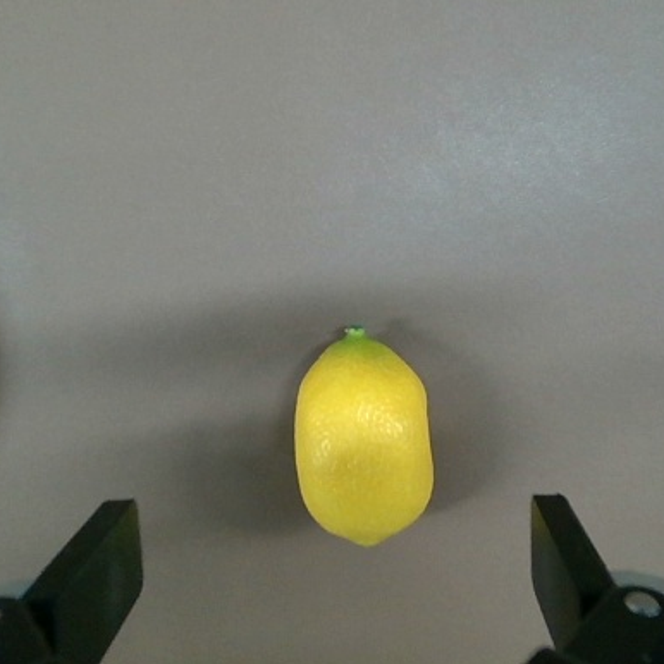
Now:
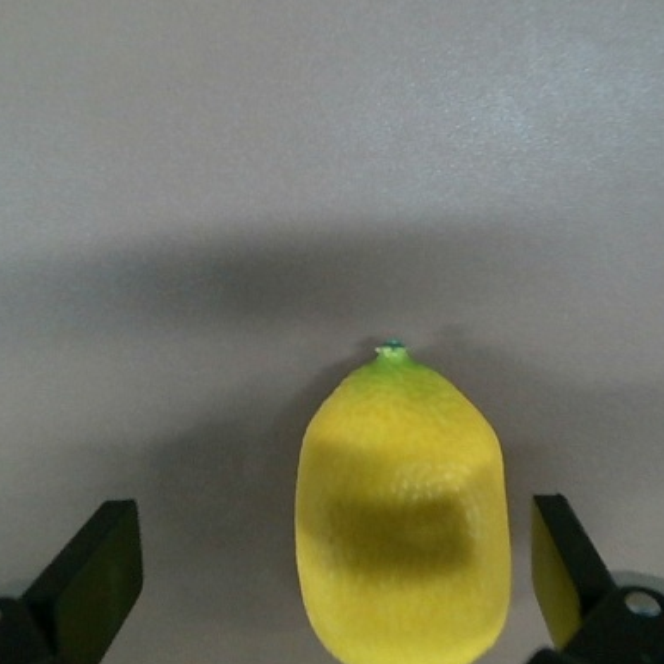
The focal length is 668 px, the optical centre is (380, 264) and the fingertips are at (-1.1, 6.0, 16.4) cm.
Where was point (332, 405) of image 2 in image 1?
[316, 365]
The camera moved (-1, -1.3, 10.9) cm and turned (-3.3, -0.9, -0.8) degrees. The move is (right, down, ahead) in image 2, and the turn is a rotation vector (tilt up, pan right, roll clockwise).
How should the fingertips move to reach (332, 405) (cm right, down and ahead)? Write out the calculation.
Match in image 1: (316, 365)
Lens distortion: small
With the camera's turn undone = (316, 365) rotated by (3.3, 0.9, 0.8) degrees = (326, 325)
Disparity in y = 325 - 405 = -80 px
Pixels from centre = 325 - 264 = 61 px
Depth = (focal length * move down - pixels from centre * move ahead) / disparity = (668 * (-1.3) - 61 * 10.9) / (-80) = (-868.4 - 664.9) / (-80) = -1533.3 / (-80) = 19.2 cm
Right of the camera = (x - centre x) * depth / focal length = (332 - 380) * 19.2 / 668 = -1.4 cm
Down from the camera = (y - centre y) * depth / focal length = (405 - 264) * 19.2 / 668 = 4.1 cm
Offset = (right, down, depth) - fingertips = (-1.4, 4.1, 19.2) - (-1.1, 6.0, 16.4) = (-0.3, -1.9, 2.8) cm
If I closed now, would that point be between the fingertips? no
